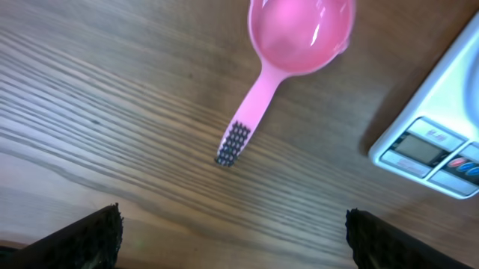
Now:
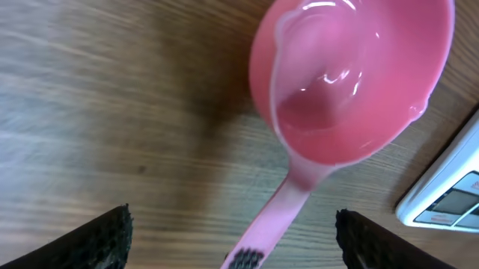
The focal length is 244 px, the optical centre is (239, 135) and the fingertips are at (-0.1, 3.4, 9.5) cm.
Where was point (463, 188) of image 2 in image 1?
[419, 135]
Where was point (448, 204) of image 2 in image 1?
[410, 149]
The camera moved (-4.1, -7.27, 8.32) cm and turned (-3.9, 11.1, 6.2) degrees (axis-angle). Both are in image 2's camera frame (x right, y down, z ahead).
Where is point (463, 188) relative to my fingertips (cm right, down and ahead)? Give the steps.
Match in image 1: (419, 135)
Lens distortion: small
With the camera's turn undone = (419, 135) rotated by (3.9, -11.1, -6.2) degrees = (353, 104)
Disparity in x = 353 - 463 = -110 px
Pixels from centre = 353 - 239 = 114 px
Depth = (focal length · move right - pixels from centre · move ahead) / disparity = (244 · (-4.1) - 114 · 8.32) / (-110) = (-1000.4 - 948.48) / (-110) = -1948.88 / (-110) = 17.7 cm
Right of the camera ≈ 16.5 cm
Down from the camera ≈ 3.9 cm
From the fingertips = (right, down, depth) - fingertips = (16.5, 3.9, 17.7) - (-0.1, 3.4, 9.5) = (16.6, 0.5, 8.2) cm
Between the fingers? no
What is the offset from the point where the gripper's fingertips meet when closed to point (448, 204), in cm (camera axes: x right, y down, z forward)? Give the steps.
Match in image 1: (410, 149)
Lens distortion: small
With the camera's turn undone = (410, 149) rotated by (3.9, -11.1, -6.2) degrees = (347, 118)
Disparity in x = 347 - 448 = -101 px
Pixels from centre = 347 - 239 = 108 px
Depth = (focal length · move right - pixels from centre · move ahead) / disparity = (244 · (-4.1) - 108 · 8.32) / (-101) = (-1000.4 - 898.56) / (-101) = -1898.96 / (-101) = 18.8 cm
Right of the camera ≈ 16.3 cm
Down from the camera ≈ 5.4 cm
From the fingertips = (right, down, depth) - fingertips = (16.3, 5.4, 18.8) - (-0.1, 3.4, 9.5) = (16.4, 2.0, 9.3) cm
Between the fingers? no
